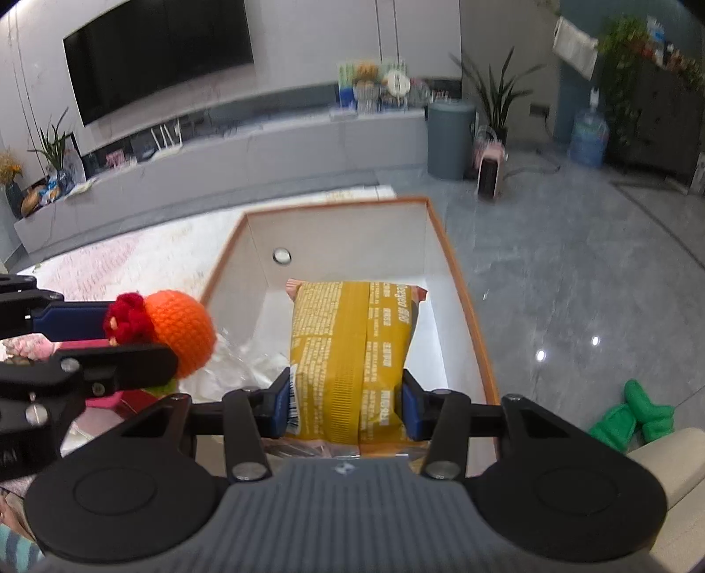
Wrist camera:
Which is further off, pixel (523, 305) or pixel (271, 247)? It's pixel (523, 305).
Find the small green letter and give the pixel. I can't find the small green letter in this picture.
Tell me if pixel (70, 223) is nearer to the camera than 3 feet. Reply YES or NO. NO
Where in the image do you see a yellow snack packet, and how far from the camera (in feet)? (353, 348), 0.4 feet
